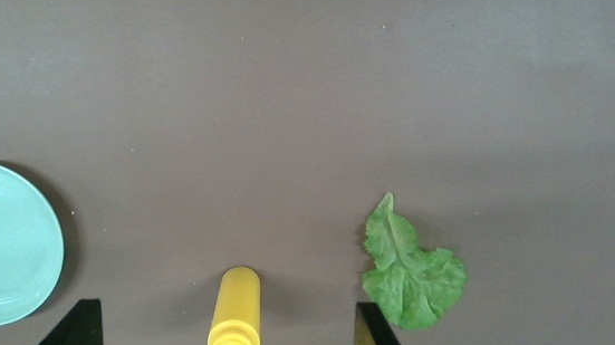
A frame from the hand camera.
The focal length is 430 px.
- To get the leaf closer to the gripper, should someone slide it right or left in the camera image?
- left
- To drag the leaf toward the middle of the image, which side of it do you hold, right or left?
- left
